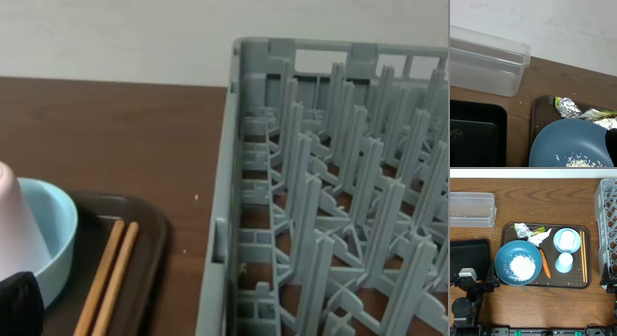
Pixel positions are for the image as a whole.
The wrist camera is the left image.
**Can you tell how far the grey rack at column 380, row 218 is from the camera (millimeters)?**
It's 286 mm away.

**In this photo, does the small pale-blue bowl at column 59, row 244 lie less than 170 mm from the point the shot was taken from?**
No.

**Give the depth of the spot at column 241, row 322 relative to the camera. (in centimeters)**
Approximately 27 cm.

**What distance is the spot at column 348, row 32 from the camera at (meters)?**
Around 0.56 m.

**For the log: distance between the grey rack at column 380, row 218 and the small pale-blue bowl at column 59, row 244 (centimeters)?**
About 22 cm.

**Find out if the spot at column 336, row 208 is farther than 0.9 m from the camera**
No.

